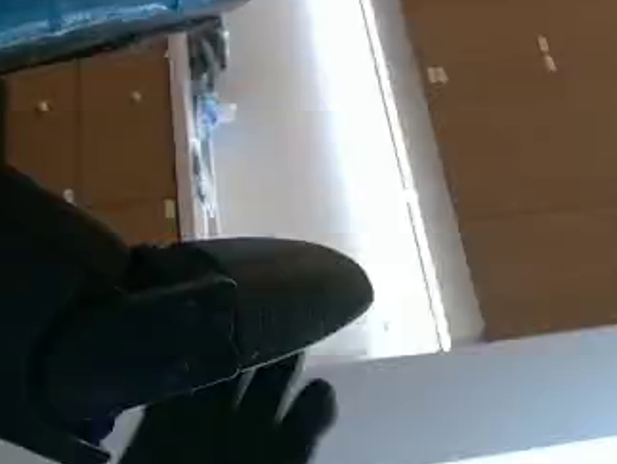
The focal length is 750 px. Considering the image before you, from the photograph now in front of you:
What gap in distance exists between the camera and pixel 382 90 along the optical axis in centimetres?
230.5

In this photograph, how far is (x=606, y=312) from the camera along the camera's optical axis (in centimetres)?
182.5

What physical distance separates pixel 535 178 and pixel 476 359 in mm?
1029

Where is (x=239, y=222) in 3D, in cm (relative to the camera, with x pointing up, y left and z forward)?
(3.0, 20.0, 217.2)

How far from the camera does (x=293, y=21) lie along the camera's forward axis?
258.2 cm

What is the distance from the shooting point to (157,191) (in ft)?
6.36

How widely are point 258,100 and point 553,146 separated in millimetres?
922

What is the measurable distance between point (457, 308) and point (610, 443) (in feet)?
2.92

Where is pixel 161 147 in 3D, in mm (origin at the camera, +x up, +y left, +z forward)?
(227, 396, 1994)

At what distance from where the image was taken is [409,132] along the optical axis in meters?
2.16

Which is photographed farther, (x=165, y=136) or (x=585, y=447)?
(x=165, y=136)

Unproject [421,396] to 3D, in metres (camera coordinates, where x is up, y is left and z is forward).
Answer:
(-0.225, -0.154, 1.061)

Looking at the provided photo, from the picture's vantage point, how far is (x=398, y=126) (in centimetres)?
219.8

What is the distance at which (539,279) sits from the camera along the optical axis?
1.87m

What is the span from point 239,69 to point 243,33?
0.543 feet

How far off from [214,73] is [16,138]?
734 millimetres

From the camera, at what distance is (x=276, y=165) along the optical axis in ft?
7.49

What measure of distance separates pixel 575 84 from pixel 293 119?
2.766ft

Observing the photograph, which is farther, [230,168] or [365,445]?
[230,168]

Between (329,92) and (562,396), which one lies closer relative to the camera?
(562,396)

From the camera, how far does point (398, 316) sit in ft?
6.74
